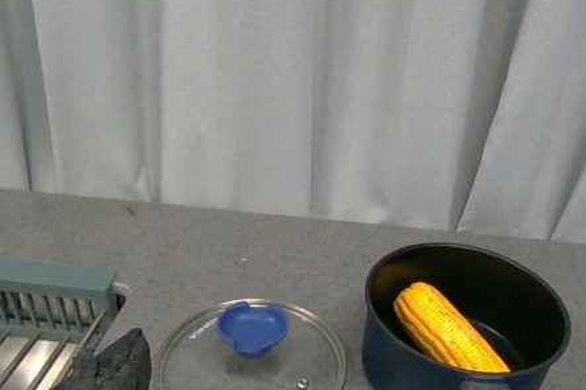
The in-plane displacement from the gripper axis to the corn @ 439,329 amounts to 0.09 metres right and 0.21 metres down.
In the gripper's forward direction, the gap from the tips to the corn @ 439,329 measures 0.28 metres.
